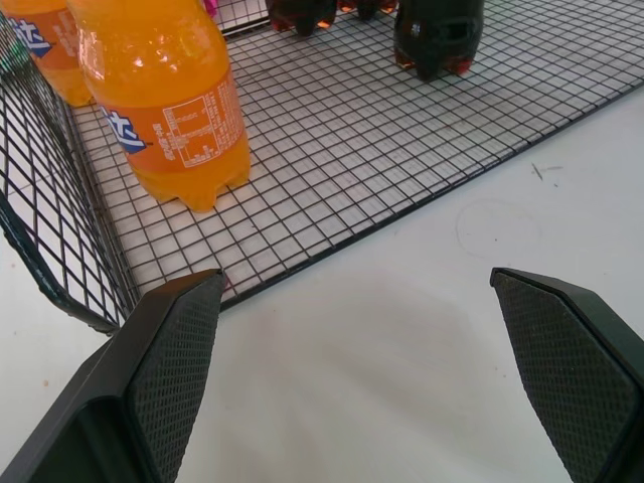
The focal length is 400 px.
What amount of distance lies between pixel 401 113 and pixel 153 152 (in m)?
0.158

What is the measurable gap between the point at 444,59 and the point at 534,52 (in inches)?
3.66

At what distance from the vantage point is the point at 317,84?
291 mm

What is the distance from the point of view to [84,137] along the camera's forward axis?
26.8cm

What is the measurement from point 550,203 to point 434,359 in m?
0.111

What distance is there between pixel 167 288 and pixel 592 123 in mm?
268

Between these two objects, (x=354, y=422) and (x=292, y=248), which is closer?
(x=354, y=422)

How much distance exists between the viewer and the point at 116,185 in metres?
0.236

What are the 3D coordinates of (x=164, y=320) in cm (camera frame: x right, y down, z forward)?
(-2.8, 1.4, 7.2)

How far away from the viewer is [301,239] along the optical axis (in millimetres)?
199

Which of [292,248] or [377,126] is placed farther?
[377,126]

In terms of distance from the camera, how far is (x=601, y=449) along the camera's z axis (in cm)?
6.4

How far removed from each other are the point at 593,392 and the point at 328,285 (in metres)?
0.121

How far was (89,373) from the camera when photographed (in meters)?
0.062

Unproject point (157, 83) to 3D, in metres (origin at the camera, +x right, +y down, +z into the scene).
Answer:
(-0.067, -0.066, 0.161)

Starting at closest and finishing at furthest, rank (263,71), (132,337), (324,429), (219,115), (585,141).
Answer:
(132,337) < (324,429) < (219,115) < (585,141) < (263,71)

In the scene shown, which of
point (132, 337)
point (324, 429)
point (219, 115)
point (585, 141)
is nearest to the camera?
point (132, 337)

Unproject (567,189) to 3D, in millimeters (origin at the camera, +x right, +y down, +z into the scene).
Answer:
(129, -29, 207)

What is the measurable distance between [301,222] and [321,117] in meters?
0.094

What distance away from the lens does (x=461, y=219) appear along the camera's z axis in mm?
199

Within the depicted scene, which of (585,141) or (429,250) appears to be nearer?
(429,250)

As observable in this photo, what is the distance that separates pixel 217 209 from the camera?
0.218 metres

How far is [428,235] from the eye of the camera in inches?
7.63
